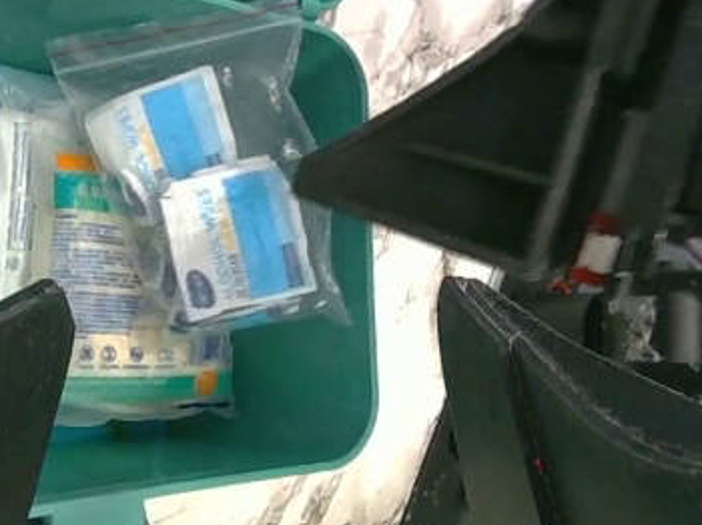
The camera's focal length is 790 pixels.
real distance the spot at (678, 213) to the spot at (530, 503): 0.129 meters
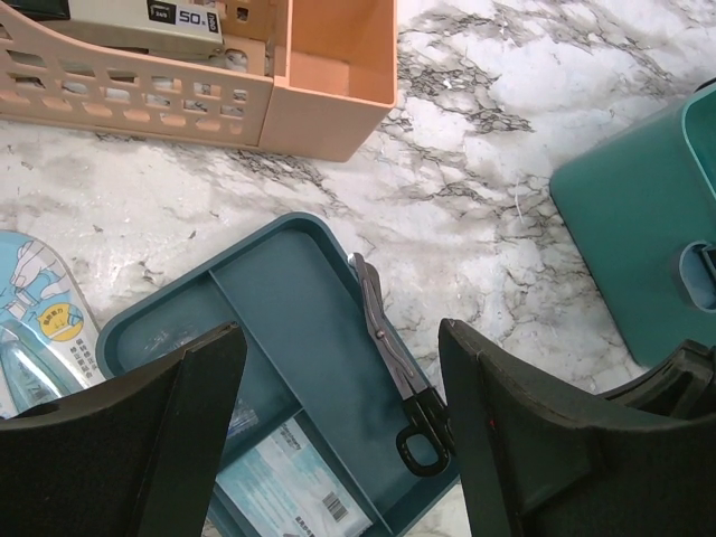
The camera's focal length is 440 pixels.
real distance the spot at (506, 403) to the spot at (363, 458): 0.244 meters
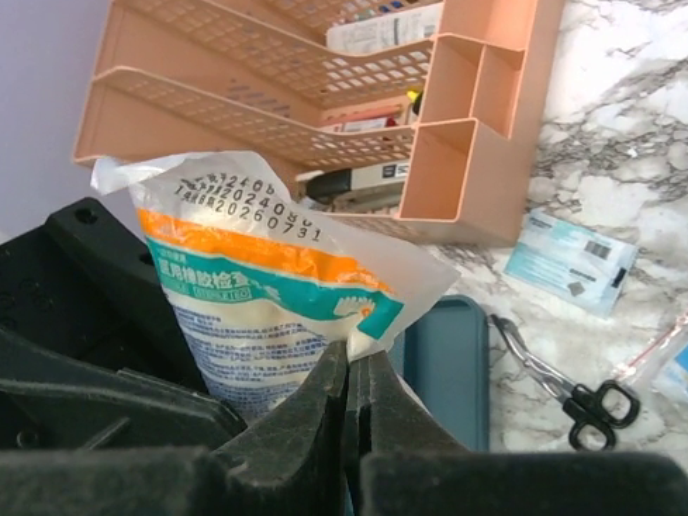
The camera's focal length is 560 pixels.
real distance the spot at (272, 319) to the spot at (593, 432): 0.341 meters
